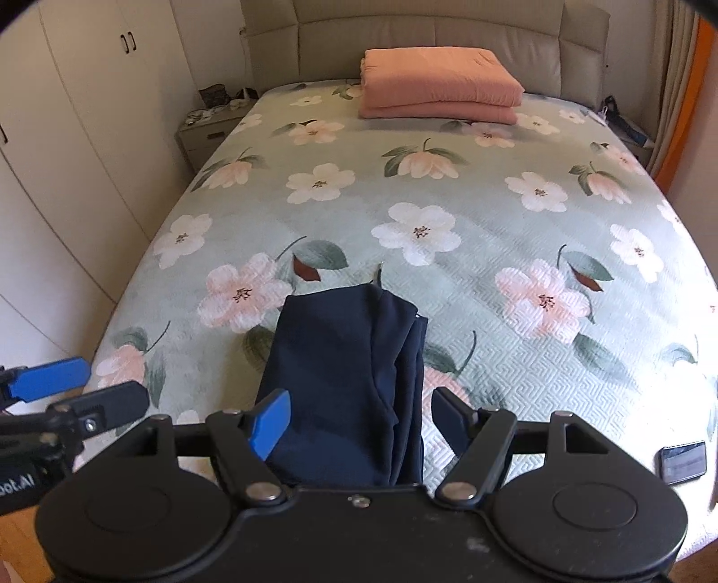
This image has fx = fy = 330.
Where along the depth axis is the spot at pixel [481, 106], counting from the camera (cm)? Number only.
101.6
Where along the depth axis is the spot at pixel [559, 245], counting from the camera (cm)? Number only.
68.7
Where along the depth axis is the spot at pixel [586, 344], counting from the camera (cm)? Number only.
53.7
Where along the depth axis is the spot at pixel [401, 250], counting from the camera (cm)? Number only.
70.4
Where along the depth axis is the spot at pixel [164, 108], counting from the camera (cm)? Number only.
138.6
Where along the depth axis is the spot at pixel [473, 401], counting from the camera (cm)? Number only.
50.8
